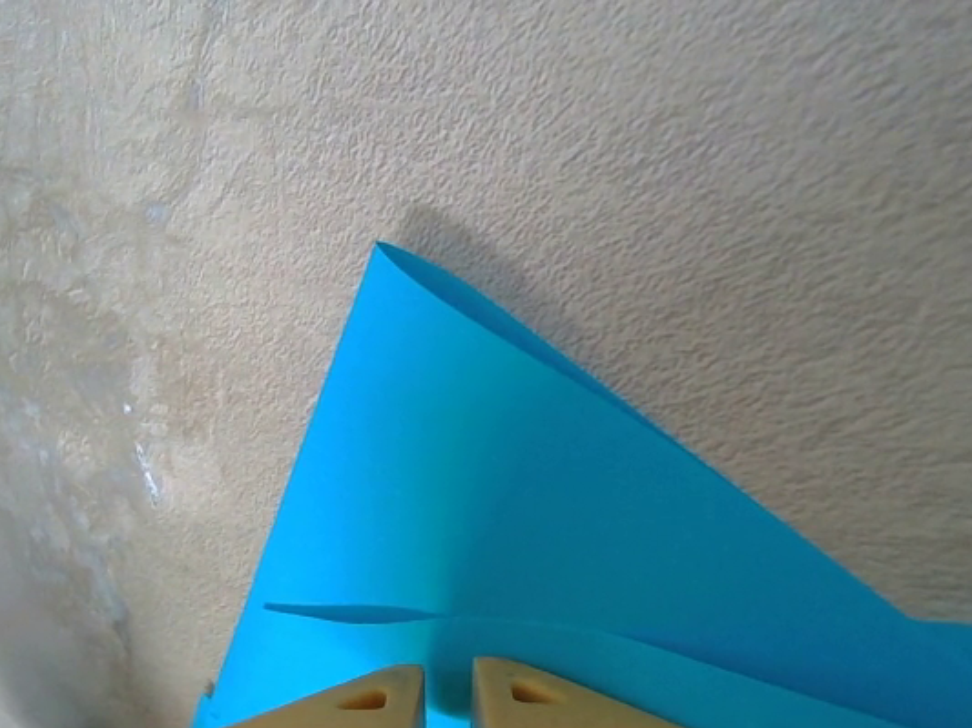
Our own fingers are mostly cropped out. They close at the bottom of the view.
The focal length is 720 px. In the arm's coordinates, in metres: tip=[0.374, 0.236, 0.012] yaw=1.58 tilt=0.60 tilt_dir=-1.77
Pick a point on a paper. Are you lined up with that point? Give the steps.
Paper: at (482, 506)
Spot straight below the gripper: (453, 692)
Gap right in the image: about 0.005 m
Gap up in the image: about 0.029 m
Image right, in the arm's axes = (cos(yaw), sin(yaw)) = (cos(1.58), sin(1.58)) = (-0.009, 1.000)
Image up, in the arm's axes = (-sin(yaw), cos(yaw)) = (-1.000, -0.009)
Move = gap right * image right + gap up * image up = 0.005 * (-0.009, 1.000) + 0.029 * (-1.000, -0.009) = (-0.029, 0.005) m
Goal = tip + move = (0.374, 0.236) + (-0.029, 0.005) = (0.345, 0.241) m
Distance to move = sqrt((-0.029)^2 + 0.005^2) = 0.029 m
Lined up (within 0.02 m)? 0.029 >= 0.02, so no
